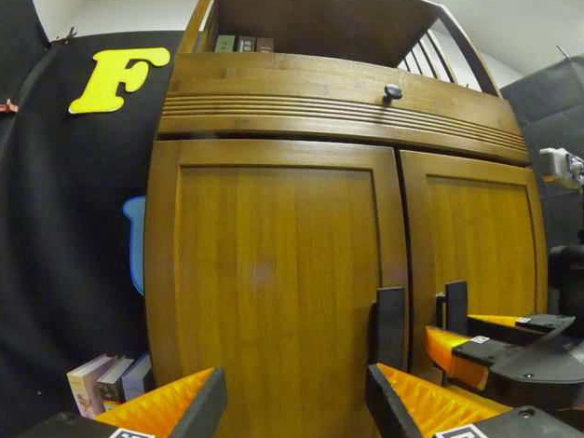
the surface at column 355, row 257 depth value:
314 millimeters.
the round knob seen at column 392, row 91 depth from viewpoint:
343 millimeters.
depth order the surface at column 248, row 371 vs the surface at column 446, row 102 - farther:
The surface at column 446, row 102.
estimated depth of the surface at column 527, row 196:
372 millimeters.
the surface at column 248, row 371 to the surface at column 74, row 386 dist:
315 millimeters.
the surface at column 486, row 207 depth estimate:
354 millimeters.
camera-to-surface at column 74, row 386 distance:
299 millimeters.
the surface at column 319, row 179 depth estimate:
323 millimeters.
